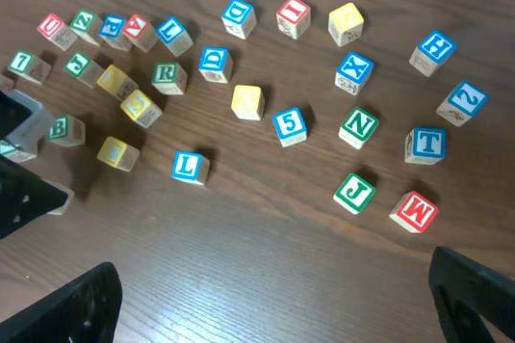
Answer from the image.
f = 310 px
Lining the jaws up with the blue-framed cube near 355,68 requires a translation of 9.7 cm right and 2.8 cm up.
Right now, the green-edged cube near 355,193 is 23.7 cm from the gripper tips.
I need to move sideways to line up with the yellow cube near 247,98, and the move is 2.2 cm left.
Along the gripper's pointing direction, the blue-framed cube near 355,68 lies ahead of the fingertips by 28.4 cm.
The picture puts the yellow cube near 247,98 at a depth of 35.3 cm.
